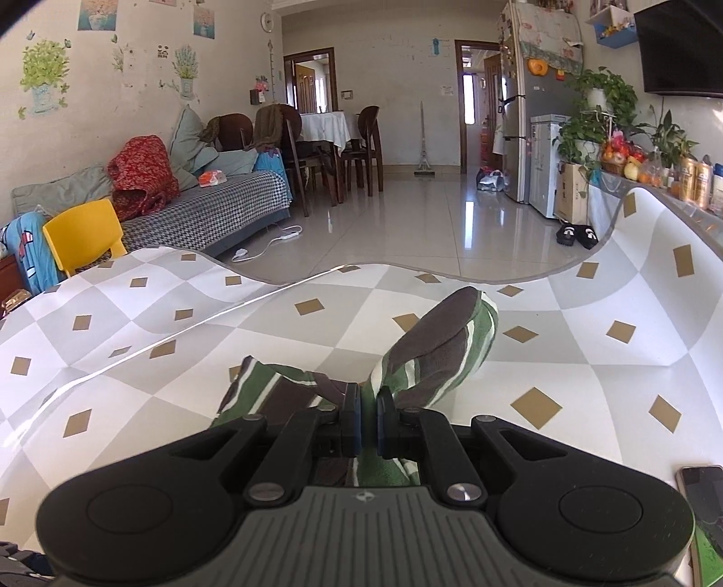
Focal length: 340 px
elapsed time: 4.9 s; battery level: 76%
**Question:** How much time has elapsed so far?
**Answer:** 4.9 s

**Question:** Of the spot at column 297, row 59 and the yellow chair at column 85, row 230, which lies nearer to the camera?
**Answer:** The yellow chair at column 85, row 230.

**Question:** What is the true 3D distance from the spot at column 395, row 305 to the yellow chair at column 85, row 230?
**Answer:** ~93 centimeters.

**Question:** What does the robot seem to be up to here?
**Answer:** It seems to be handling or folding a striped piece of fabric with its gripper.

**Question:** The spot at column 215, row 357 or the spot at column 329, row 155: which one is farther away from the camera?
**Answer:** The spot at column 329, row 155.

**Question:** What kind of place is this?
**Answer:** A home living and dining area

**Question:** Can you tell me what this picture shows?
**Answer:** A black gripper is at a striped green, dark and white cloth on a diamond-patterned covering, with a sofa, dining table, chairs, fridge and plants in the room behind.

